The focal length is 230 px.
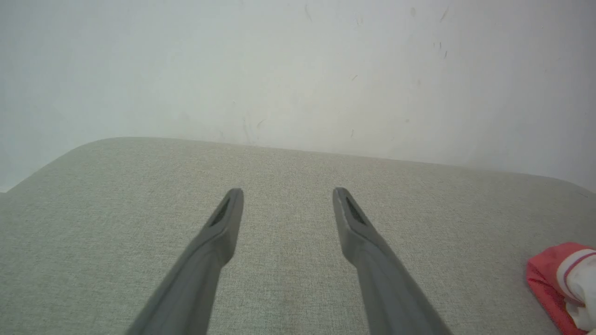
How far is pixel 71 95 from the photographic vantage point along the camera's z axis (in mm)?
540

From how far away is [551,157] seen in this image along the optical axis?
61.5cm

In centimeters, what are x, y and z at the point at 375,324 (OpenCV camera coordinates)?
(2.1, 4.4, 6.0)

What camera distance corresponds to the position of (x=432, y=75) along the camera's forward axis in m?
0.507

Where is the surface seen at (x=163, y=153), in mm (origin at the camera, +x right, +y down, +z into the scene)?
(-221, -13, 383)

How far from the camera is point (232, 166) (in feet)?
1.182

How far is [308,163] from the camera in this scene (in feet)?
1.288

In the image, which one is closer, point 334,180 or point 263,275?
point 263,275

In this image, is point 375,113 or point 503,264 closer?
point 503,264

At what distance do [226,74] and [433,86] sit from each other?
0.469m

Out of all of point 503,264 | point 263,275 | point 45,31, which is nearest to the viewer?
point 263,275

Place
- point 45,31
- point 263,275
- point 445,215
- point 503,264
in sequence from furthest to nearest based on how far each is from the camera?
point 45,31, point 445,215, point 503,264, point 263,275

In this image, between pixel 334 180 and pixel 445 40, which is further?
pixel 445 40

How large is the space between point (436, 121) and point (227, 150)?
0.502 m

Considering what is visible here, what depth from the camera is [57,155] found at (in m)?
0.626

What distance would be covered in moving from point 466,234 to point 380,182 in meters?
0.126

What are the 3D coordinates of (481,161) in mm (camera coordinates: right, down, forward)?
(513, 0, 623)

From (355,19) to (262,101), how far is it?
26.1 centimetres

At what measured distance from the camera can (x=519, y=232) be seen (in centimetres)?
28.4

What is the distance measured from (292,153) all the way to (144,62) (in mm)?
394

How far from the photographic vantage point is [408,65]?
0.496 metres

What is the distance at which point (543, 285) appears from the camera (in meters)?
0.202

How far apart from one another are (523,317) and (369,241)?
241 millimetres
